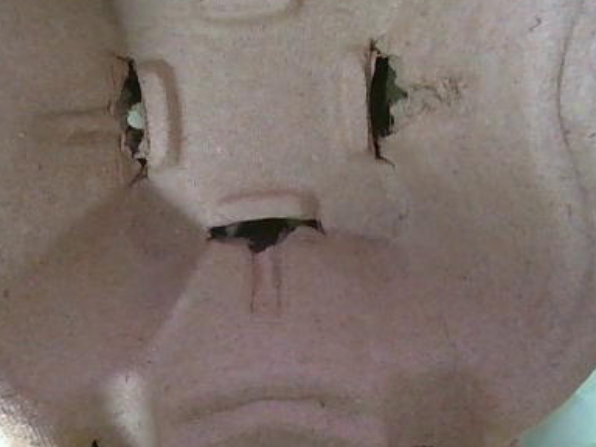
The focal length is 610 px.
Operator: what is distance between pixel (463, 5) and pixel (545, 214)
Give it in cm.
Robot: Close to 3.3 cm.
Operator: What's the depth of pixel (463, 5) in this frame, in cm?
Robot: It's roughly 9.1 cm from the lens.
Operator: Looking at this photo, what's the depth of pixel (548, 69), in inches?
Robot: I'd say 3.0 in.
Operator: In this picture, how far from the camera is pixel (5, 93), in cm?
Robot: Looks like 8.5 cm.
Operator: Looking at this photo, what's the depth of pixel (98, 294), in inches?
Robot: 3.9 in from the camera.
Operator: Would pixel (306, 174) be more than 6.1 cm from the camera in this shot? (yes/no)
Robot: Yes.
